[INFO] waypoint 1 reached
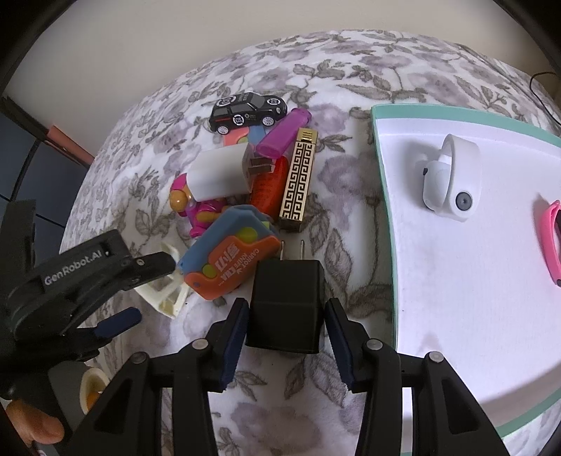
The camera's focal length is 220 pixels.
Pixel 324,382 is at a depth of 11.5 cm.
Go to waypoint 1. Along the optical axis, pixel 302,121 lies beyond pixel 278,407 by 4.6 cm.
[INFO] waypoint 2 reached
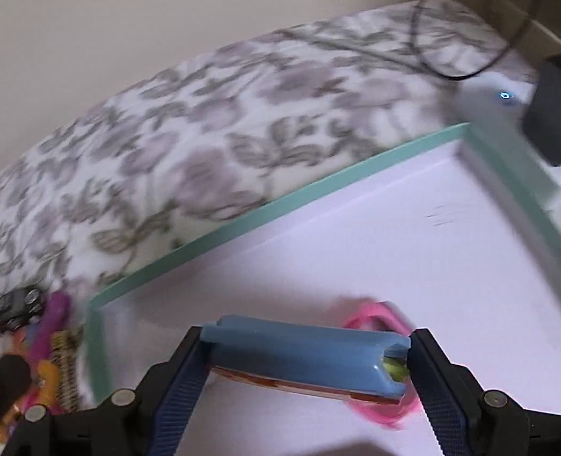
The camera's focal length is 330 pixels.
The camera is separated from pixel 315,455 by 14.6 cm.
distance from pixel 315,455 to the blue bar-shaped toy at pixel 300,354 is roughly 9.8 cm
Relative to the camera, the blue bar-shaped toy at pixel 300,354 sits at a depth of 9.5 cm.
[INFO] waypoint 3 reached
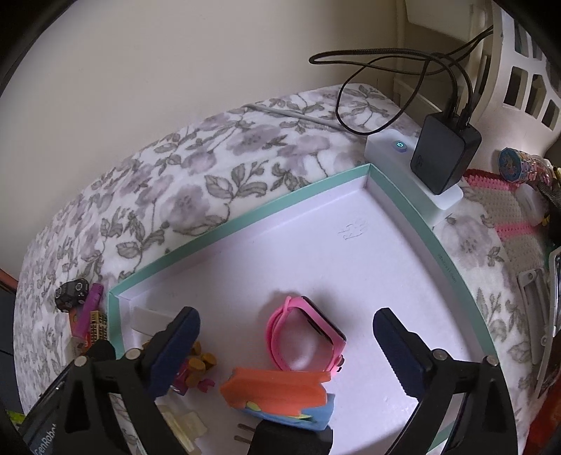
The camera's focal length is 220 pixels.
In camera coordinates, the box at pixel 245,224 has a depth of 18.2 cm.
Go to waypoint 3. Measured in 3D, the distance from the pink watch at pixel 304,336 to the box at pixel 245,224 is 10.3 cm.
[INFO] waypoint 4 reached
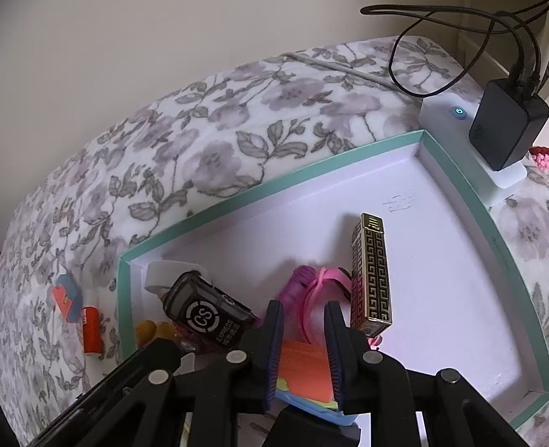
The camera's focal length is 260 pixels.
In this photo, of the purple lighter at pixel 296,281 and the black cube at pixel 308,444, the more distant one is the purple lighter.
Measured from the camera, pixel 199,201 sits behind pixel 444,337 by 11.5 cm.
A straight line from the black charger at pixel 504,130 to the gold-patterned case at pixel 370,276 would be 14.3 cm long.
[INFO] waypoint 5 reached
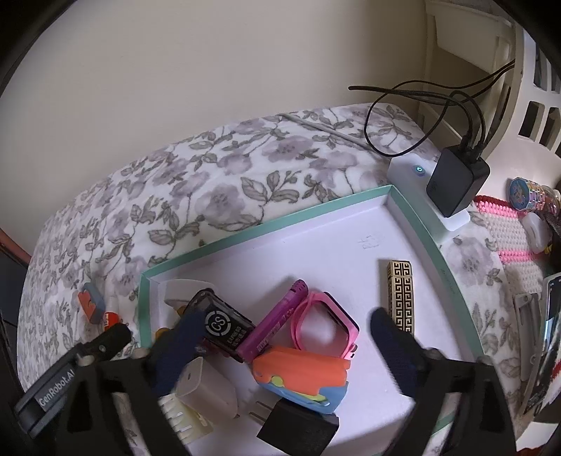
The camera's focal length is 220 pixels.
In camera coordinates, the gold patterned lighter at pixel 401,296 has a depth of 16.1 cm.
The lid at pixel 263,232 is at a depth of 21.1 cm.
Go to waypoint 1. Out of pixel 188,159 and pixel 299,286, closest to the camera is pixel 299,286.
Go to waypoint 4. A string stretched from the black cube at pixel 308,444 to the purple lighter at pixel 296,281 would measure 10.5 cm.
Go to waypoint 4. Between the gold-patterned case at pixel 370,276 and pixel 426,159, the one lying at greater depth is pixel 426,159.
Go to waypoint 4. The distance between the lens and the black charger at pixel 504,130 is 11.5 cm.
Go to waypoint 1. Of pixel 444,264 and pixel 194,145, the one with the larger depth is pixel 194,145.
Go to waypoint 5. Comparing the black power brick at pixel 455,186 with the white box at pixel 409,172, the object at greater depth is the white box.
